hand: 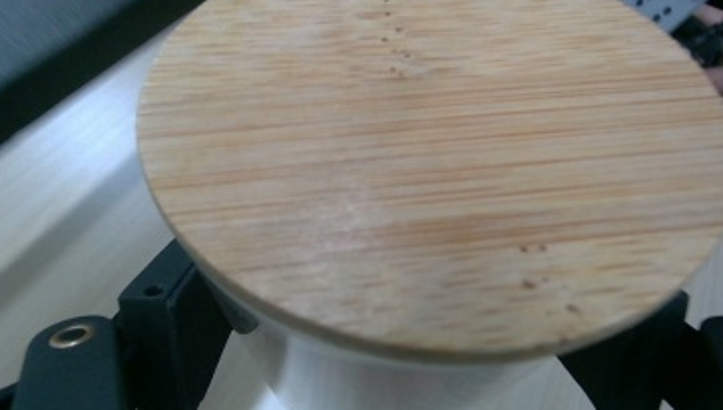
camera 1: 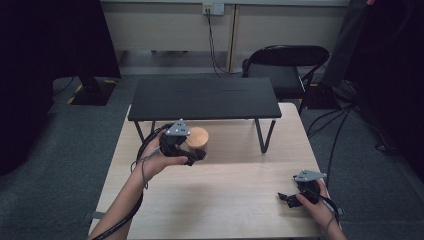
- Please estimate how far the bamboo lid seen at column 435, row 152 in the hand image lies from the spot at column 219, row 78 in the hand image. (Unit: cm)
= 3.2
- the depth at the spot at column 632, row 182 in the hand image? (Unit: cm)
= 5.4
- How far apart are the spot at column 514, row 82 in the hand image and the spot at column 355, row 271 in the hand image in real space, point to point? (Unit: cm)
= 3.7
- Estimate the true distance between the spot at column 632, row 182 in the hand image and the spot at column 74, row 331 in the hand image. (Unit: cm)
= 8.1
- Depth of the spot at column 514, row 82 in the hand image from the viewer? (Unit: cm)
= 6.2
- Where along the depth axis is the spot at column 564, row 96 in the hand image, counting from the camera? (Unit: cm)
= 6.1
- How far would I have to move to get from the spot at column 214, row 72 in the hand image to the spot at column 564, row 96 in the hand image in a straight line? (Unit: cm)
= 4.9
